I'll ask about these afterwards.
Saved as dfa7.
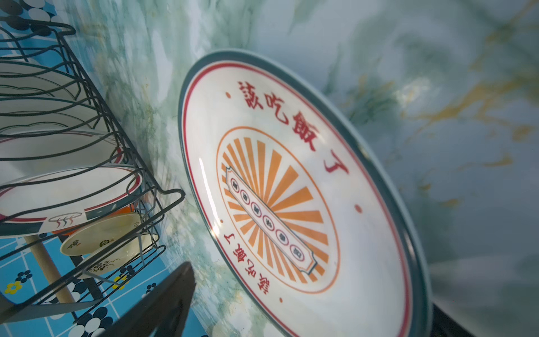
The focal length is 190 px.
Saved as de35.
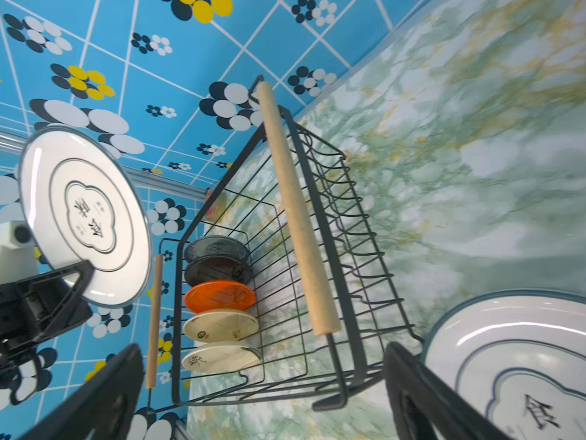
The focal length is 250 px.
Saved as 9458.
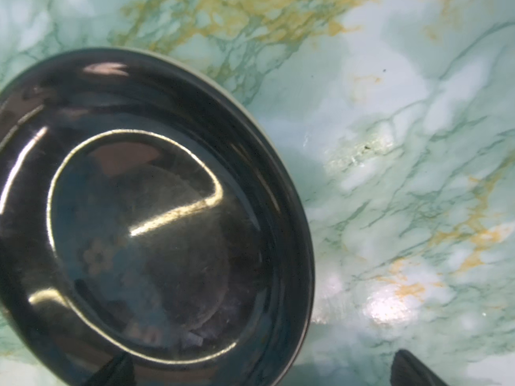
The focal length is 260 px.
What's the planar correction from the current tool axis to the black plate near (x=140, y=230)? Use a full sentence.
To aim the arm at the black plate near (x=140, y=230), jog it 0.051m to the left and 0.030m up.
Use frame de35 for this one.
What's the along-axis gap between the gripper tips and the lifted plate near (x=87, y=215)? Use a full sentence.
Moving straight along its axis, the tool tip reaches the level of the lifted plate near (x=87, y=215) after 0.192m.
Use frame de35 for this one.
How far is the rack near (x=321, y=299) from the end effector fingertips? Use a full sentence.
Measured at the fingertips, my distance to the rack near (x=321, y=299) is 0.081m.
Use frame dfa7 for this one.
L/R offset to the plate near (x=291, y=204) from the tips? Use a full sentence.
The side offset from the fingertips to the plate near (x=291, y=204) works out to 0.006m to the right.
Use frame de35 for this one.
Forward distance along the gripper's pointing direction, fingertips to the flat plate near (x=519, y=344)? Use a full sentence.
Moving straight along its axis, the tool tip reaches the level of the flat plate near (x=519, y=344) after 0.069m.
